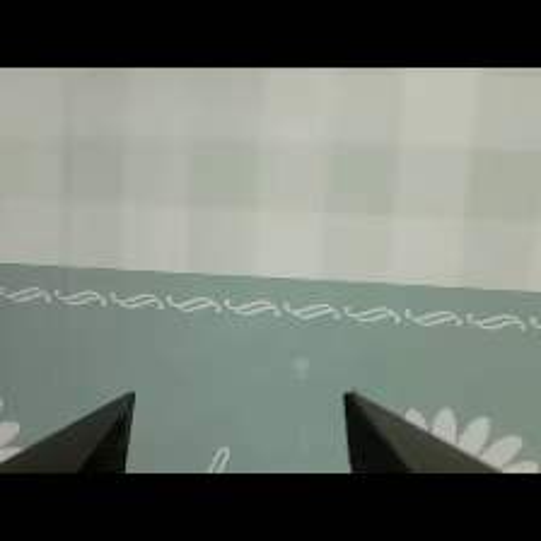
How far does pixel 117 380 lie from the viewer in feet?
1.117

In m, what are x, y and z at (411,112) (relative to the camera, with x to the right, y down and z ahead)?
(0.101, -0.108, 0.318)

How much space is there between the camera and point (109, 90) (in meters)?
0.331

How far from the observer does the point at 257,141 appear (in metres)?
0.326

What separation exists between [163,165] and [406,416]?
0.207 metres

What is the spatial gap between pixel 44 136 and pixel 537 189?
289mm

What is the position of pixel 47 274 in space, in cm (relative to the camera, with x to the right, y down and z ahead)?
(-11.6, -1.7, 34.2)

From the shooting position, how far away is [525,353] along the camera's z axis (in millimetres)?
318

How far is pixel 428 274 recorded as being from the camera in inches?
12.68

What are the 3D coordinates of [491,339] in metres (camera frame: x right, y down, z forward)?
(0.148, 0.022, 0.319)

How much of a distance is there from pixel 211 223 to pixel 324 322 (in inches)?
3.54

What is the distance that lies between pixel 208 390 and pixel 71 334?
9.2 cm

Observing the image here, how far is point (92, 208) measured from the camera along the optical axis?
1.107ft

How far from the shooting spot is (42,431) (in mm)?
345

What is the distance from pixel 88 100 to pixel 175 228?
93 millimetres

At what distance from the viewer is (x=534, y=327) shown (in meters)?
0.317

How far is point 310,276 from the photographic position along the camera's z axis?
32.8 cm

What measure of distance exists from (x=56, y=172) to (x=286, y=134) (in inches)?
5.53
